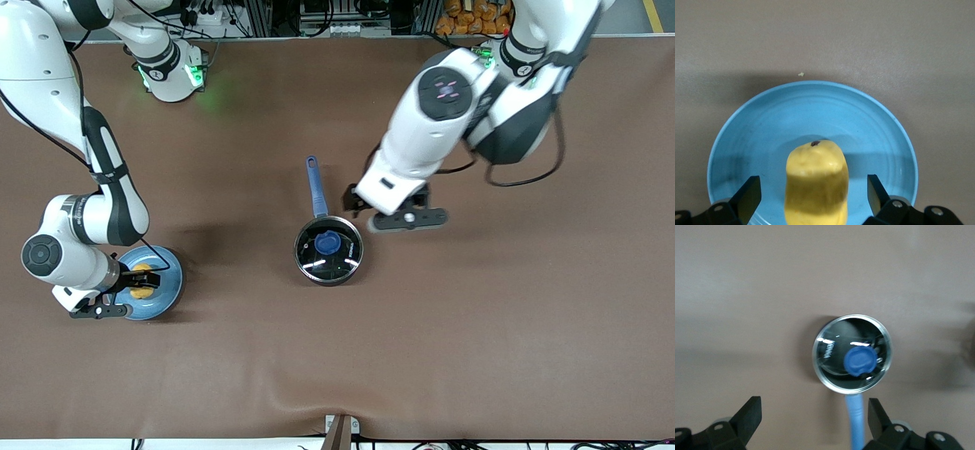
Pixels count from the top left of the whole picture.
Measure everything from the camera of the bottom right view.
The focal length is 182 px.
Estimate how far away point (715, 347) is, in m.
0.419
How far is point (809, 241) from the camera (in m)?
0.420
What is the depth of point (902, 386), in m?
0.509
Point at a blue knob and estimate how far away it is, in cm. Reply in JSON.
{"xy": [859, 362], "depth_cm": 33.5}
